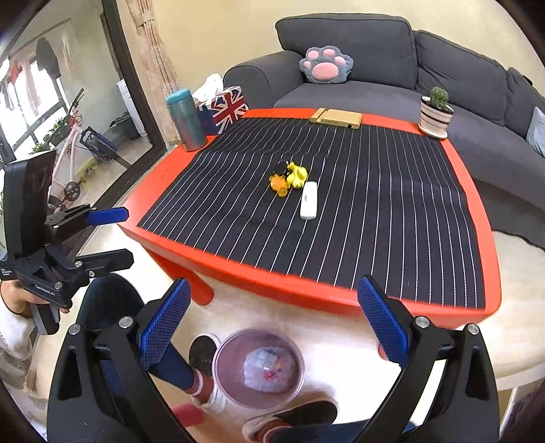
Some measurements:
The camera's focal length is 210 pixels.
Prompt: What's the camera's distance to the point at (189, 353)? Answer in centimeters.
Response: Approximately 55.3 centimeters.

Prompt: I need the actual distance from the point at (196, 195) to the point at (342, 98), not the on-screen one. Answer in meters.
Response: I'd say 0.695 meters.

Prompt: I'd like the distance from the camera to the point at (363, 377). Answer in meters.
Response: About 0.458 meters.

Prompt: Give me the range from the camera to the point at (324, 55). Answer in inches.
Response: Close to 31.3 inches.

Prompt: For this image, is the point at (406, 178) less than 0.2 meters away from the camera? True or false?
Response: False.

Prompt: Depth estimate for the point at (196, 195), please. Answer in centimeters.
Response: Maybe 36.6 centimeters.

